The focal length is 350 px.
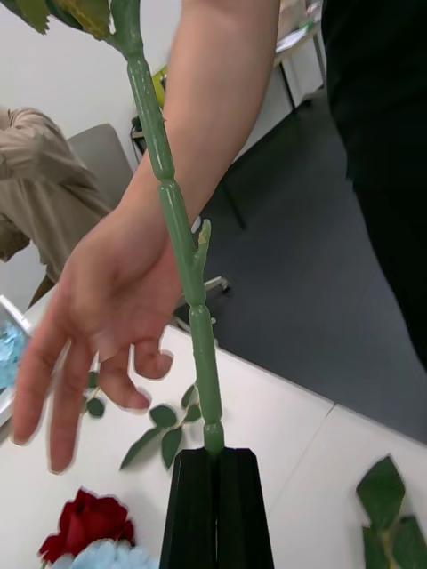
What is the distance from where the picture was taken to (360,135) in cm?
47.6

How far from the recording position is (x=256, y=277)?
189.9 centimetres

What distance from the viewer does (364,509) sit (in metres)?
0.330

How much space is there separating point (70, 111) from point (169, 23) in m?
0.928

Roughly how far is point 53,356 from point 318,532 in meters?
0.308

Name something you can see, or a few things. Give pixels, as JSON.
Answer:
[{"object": "long green flower stem", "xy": [169, 204]}]

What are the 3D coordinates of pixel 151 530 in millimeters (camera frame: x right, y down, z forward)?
(-68, 289, 408)

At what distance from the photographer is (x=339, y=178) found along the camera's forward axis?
2.243m

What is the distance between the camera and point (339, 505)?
34.4cm

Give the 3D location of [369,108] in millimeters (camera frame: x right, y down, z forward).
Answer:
(204, -226, 439)

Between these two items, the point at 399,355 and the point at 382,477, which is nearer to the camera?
the point at 382,477

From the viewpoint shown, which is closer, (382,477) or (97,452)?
(382,477)

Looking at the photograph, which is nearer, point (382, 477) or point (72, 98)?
point (382, 477)

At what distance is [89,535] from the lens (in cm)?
37.4

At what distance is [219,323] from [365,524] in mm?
1464

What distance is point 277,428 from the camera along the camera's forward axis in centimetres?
42.9

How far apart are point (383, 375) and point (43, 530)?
1.102 m

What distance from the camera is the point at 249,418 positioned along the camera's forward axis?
0.456 meters
